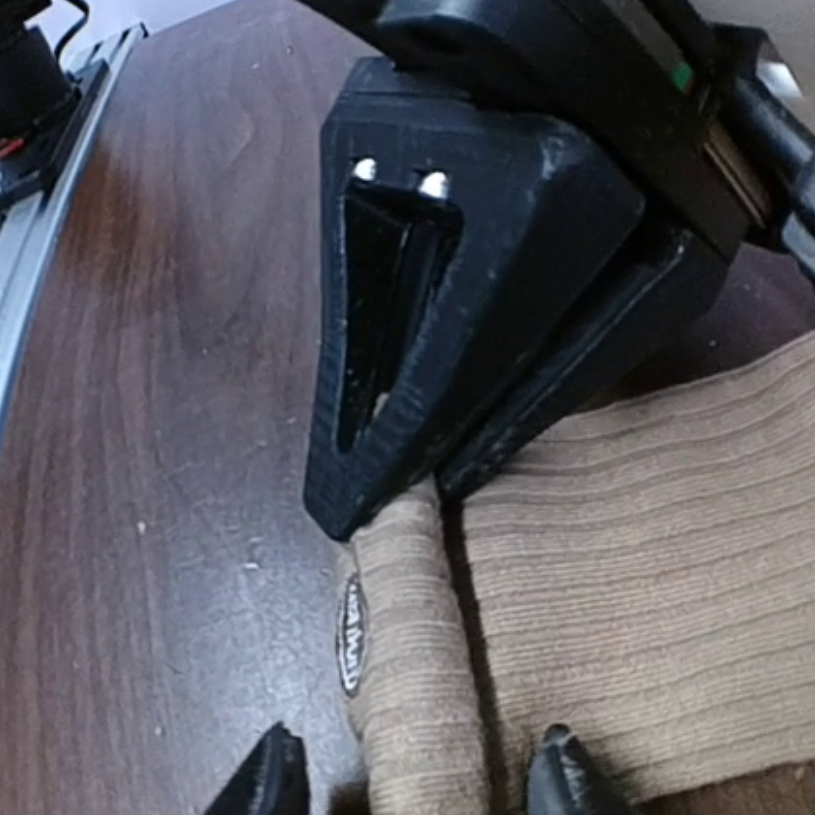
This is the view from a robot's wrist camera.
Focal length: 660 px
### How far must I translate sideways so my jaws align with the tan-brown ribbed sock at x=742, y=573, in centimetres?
right: 5.9 centimetres

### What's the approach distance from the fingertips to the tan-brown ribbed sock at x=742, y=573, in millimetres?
22 millimetres

